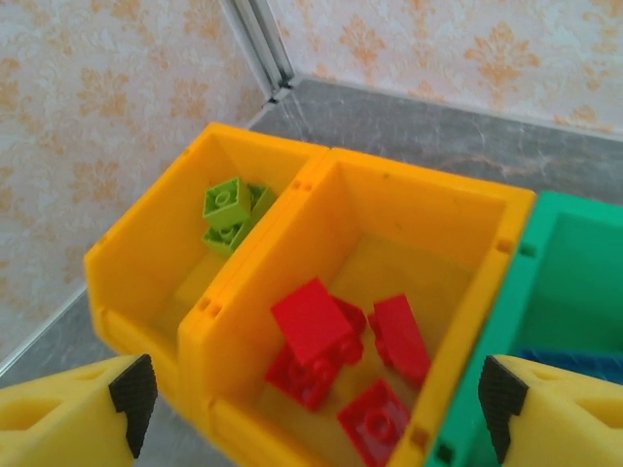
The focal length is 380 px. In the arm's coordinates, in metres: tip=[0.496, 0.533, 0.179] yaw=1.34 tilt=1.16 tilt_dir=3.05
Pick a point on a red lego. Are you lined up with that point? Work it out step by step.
Red lego: pixel (375, 420)
Where the gripper would land, going straight down: (397, 454)
Offset right in the image ≈ -0.009 m
Offset up in the image ≈ 0.015 m
Image right, in the arm's axes = (cos(yaw), sin(yaw)) = (cos(1.34), sin(1.34)) = (0.229, 0.973)
Image up, in the arm's axes = (-sin(yaw), cos(yaw)) = (-0.973, 0.229)
Move = offset right × image right + offset up × image up = -0.009 × (0.229, 0.973) + 0.015 × (-0.973, 0.229) = (-0.017, -0.005) m
New position = tip + move = (0.496, 0.533) + (-0.017, -0.005) = (0.479, 0.528) m
Length of the move = √((-0.017)² + (-0.005)²) = 0.018 m
Lined up (within 0.02 m)? 0.018 < 0.02, so yes
